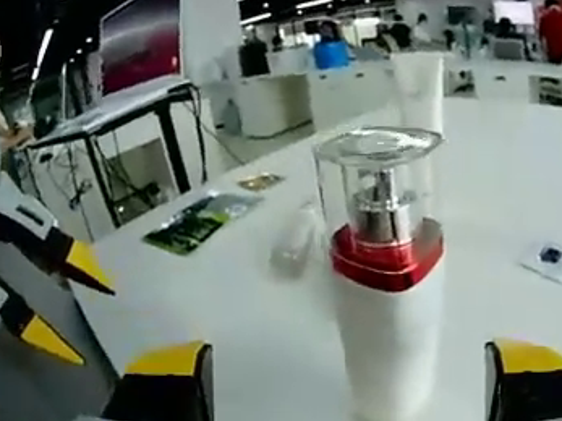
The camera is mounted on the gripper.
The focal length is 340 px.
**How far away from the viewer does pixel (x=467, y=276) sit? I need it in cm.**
26.5 centimeters.

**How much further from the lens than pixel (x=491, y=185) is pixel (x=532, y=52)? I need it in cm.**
252.1 centimeters.

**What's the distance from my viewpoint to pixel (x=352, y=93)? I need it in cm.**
279.1 centimeters.

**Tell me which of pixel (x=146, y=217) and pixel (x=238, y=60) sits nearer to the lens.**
Pixel (x=146, y=217).

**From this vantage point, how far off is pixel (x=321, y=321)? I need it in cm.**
26.3 centimeters.

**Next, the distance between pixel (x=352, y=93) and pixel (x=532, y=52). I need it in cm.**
246.0 centimeters.

